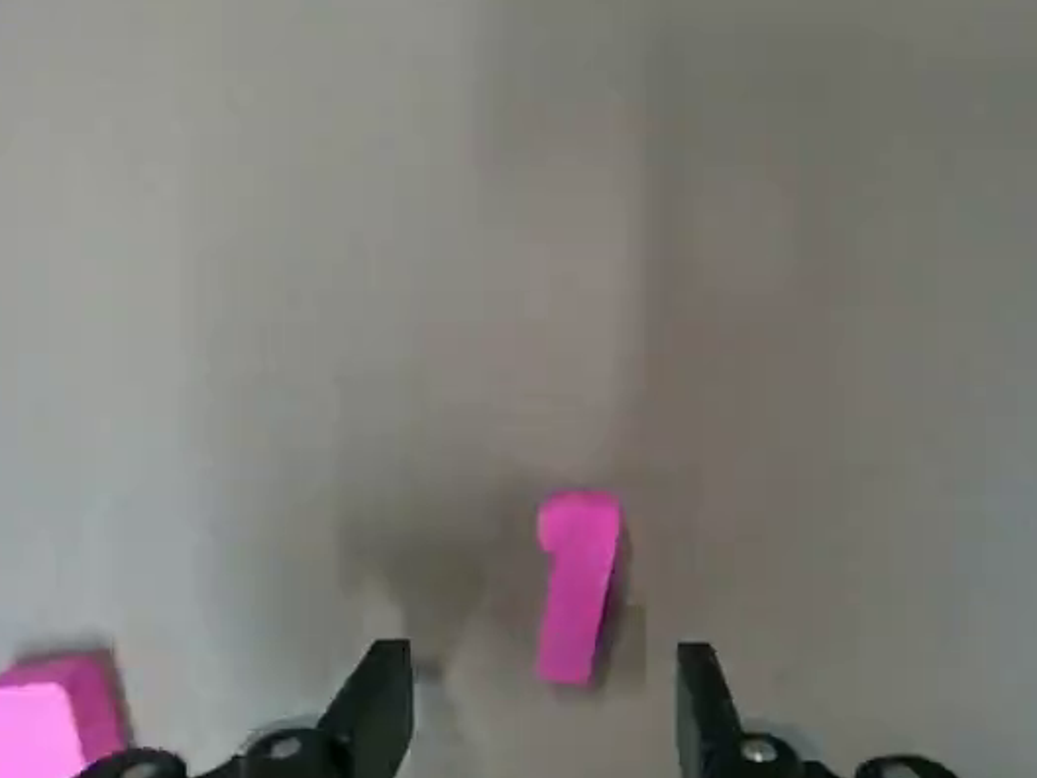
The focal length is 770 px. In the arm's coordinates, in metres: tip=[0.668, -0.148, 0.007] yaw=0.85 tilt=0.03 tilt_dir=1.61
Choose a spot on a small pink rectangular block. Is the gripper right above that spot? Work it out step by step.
Small pink rectangular block: at (40, 722)
Where the gripper would land: (546, 674)
Offset right in the image ≈ -0.105 m
Offset up in the image ≈ -0.010 m
Image right, in the arm's axes = (cos(yaw), sin(yaw)) = (cos(0.85), sin(0.85)) = (0.660, 0.751)
Image up, in the arm's axes = (-sin(yaw), cos(yaw)) = (-0.751, 0.660)
Move = offset right * image right + offset up * image up = -0.105 * (0.660, 0.751) + (-0.010) * (-0.751, 0.660) = (-0.062, -0.085) m
New position = tip + move = (0.668, -0.148) + (-0.062, -0.085) = (0.606, -0.233) m
Distance to move = sqrt((-0.062)^2 + (-0.085)^2) = 0.105 m
Lined up (within 0.02 m)? 0.105 >= 0.02, so no
